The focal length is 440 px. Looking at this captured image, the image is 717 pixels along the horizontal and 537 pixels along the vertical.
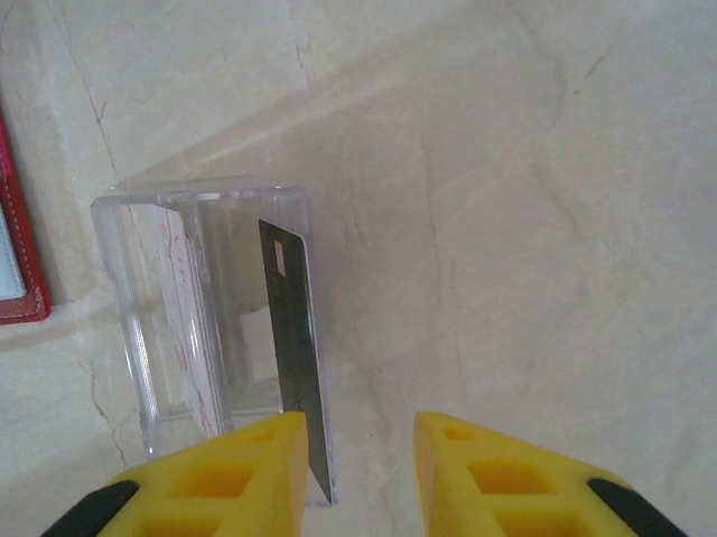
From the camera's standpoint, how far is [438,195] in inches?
7.09

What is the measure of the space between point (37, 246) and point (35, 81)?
0.208 feet

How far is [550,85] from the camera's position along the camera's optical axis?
6.74 inches

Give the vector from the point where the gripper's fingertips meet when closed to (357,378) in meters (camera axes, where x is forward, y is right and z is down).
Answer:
(0.106, 0.001, 0.014)

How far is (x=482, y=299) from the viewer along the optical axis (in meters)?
0.193

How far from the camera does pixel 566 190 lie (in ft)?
0.597

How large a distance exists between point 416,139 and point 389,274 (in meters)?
0.056

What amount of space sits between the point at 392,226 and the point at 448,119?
1.87 inches

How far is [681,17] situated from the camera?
0.167 metres

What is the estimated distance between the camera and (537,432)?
0.212m

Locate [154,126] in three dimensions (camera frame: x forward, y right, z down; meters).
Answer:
(0.168, -0.076, -0.055)

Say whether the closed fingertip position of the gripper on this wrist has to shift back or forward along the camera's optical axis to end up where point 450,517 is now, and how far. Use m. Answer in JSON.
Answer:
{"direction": "back", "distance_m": 0.032}

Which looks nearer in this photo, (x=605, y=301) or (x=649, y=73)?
(x=649, y=73)

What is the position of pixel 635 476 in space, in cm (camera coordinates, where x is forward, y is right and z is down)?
(22.1, 14.4, 10.5)

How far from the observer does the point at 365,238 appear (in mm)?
183

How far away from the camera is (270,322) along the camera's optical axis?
19.0 centimetres

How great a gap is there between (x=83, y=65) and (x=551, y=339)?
0.222m

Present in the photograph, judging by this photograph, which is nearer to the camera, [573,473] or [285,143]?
[573,473]

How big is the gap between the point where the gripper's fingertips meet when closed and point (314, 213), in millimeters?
106

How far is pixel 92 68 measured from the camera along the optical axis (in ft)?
0.530

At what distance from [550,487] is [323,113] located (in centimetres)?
14.7

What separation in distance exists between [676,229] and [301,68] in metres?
0.171

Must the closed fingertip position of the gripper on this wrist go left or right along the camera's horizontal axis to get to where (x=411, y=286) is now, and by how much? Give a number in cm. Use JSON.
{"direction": "right", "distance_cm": 2.4}

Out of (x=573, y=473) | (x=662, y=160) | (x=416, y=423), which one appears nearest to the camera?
(x=573, y=473)

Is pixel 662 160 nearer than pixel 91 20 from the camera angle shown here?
No

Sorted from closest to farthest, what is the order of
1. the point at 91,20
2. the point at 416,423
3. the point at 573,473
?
the point at 573,473
the point at 416,423
the point at 91,20

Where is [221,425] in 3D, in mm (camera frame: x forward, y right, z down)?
(144, -43, 51)
